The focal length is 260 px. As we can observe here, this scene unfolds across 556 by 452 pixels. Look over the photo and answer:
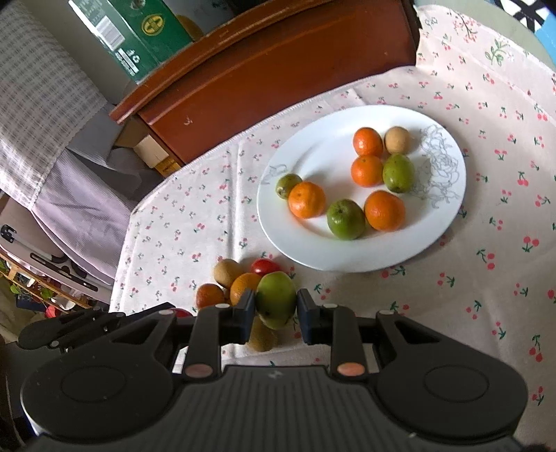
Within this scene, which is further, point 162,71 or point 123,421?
point 162,71

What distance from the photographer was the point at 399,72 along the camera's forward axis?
0.280 meters

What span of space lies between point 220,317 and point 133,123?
27.78 inches

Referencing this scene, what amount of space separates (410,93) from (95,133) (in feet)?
2.088

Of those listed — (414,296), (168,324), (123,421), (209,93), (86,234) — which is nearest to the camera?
(123,421)

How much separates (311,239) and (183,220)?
205 mm

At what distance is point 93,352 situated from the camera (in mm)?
54

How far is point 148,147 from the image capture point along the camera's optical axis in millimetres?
512

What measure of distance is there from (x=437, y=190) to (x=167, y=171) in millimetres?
576

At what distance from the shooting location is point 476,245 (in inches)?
5.78

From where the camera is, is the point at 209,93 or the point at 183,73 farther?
the point at 209,93

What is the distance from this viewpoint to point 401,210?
16.9 cm

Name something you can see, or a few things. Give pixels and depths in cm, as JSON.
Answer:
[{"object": "green mango", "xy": [276, 304], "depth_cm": 13.2}, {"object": "white plate", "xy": [323, 146], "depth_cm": 27.5}]

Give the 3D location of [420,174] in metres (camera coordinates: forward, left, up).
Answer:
(0.198, -0.128, 0.052)

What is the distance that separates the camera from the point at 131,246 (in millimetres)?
380

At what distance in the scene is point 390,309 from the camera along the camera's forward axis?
15.9 cm

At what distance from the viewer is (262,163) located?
0.319 meters

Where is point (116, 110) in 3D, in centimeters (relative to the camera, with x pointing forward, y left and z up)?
(30.6, 24.2, 18.8)
